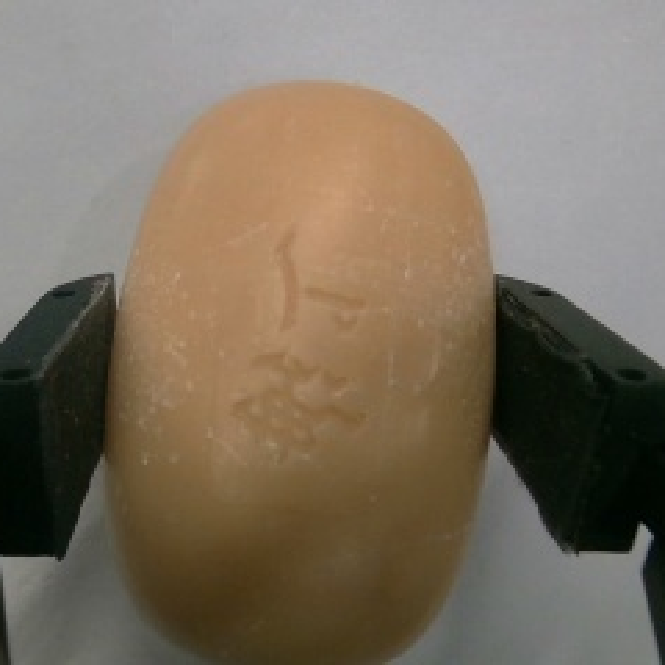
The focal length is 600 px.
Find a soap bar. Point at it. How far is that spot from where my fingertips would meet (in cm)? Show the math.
Where the fingertips would meet: pixel (284, 306), depth ~ 10.8 cm
Soap bar: pixel (300, 394), depth ~ 7.8 cm
Forward = object depth - fingertip depth = 7.8 - 10.8 = -3.0 cm
Right of the fingertips ~ 0.1 cm
Down from the fingertips ~ 1.3 cm
Straight-line distance = sqrt(forward**2 + right**2 + down**2) = sqrt((-3.0)**2 + 0.1**2 + 1.3**2) = 3.3 cm
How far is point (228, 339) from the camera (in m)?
0.082
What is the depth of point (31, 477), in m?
0.075
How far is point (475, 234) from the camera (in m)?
0.096
